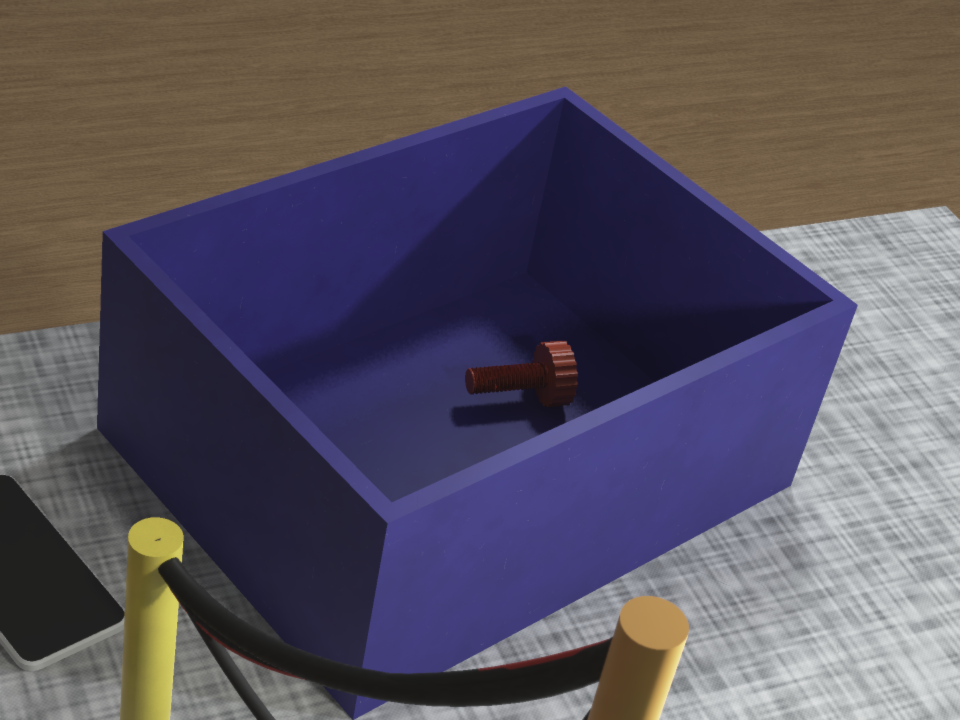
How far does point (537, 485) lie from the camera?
1.068 meters

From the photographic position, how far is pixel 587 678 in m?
0.612

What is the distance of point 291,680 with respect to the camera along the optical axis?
43.55 inches

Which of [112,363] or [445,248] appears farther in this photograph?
[445,248]

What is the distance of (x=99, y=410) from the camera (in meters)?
1.235

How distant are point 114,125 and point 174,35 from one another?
292mm

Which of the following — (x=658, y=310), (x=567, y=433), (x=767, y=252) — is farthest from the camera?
(x=658, y=310)

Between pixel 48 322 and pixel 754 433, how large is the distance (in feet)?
4.501

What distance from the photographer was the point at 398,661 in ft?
3.556

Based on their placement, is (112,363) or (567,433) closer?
(567,433)

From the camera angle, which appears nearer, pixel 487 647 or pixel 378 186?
pixel 487 647

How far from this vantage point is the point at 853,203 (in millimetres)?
2896

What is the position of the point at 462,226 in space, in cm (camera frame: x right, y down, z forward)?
(-1.3, -10.1, 136.7)

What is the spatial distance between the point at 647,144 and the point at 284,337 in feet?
5.623

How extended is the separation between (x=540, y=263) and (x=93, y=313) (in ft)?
3.625

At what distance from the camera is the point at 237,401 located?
1.073 metres

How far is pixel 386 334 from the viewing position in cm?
137.2

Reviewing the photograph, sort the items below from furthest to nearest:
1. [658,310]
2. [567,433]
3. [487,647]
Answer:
1. [658,310]
2. [487,647]
3. [567,433]

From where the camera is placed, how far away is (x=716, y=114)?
9.980ft

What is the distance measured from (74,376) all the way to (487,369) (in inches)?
11.65

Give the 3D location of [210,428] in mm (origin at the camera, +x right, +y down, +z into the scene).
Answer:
(-167, 42, 1113)

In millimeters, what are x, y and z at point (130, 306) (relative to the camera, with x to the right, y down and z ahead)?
(-222, -34, 1145)

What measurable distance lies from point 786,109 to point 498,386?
1909mm
